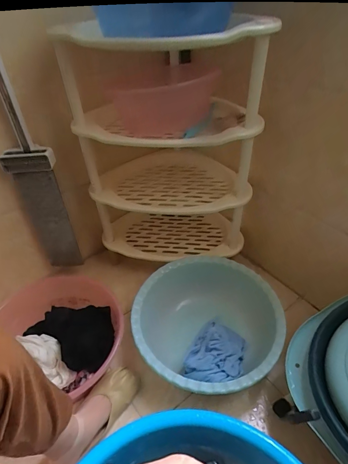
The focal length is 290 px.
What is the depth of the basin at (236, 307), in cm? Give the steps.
Edge pixels: (130, 323), (286, 323)
Physical span ≈ 41.8 cm
Apparent span = 286 - 130 = 156 px
Distance = focal length * physical span / apparent span = 290 * 41.8 / 156 = 77.7 cm
